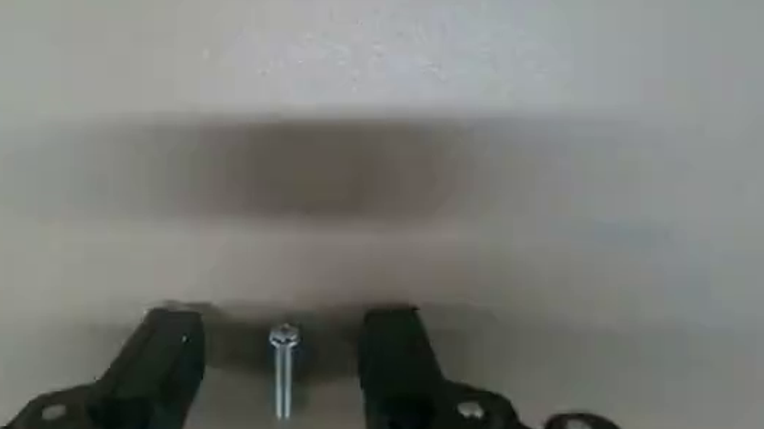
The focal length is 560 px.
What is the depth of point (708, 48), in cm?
15.1
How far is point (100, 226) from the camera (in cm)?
16.6
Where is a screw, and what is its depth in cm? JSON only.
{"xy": [283, 378], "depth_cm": 16.3}
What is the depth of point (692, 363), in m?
0.158
